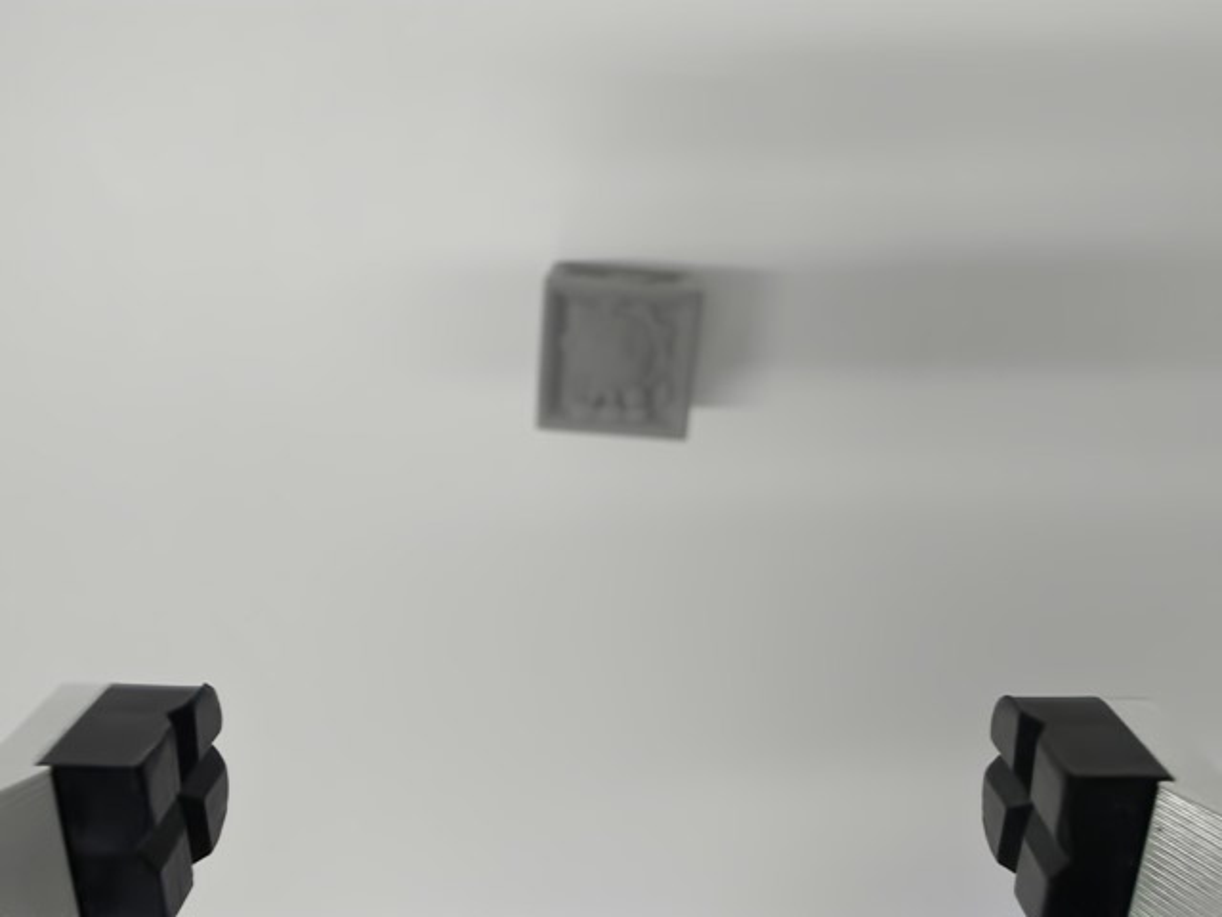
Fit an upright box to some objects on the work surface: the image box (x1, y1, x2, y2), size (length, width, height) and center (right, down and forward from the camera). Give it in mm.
1. gray cube block: [538, 264, 705, 437]; [55, 52, 52]; [3, -43, 357] mm

